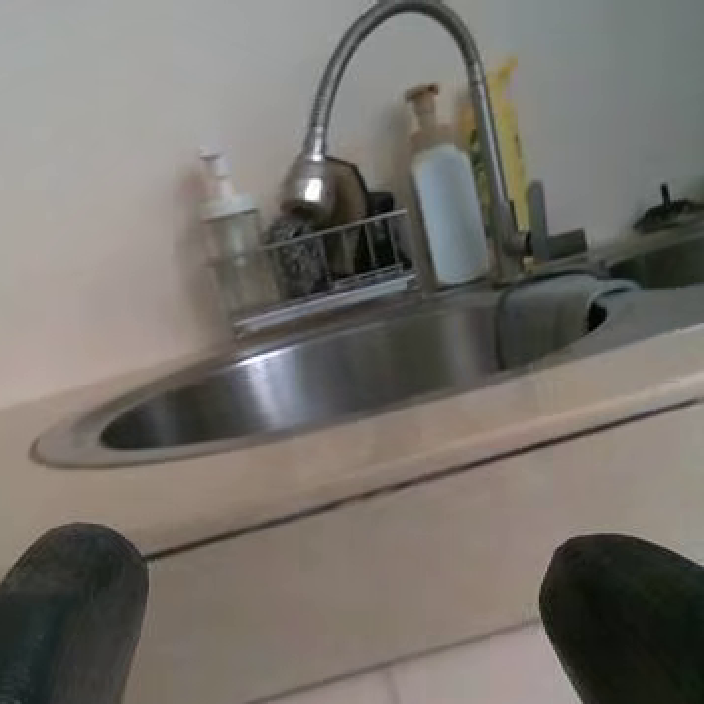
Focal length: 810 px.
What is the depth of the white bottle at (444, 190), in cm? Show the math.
Physical size ≈ 18.9 cm
Edges: (420, 86), (466, 281)
Size in the image = √((466 - 420)² + (281 - 86)²) = 200 px
Distance = focal length · physical size / size in the image = 810 · 18.9 / 200 = 76.5 cm
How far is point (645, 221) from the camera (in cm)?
84.9
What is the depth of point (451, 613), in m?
0.309
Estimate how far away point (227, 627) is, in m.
0.301
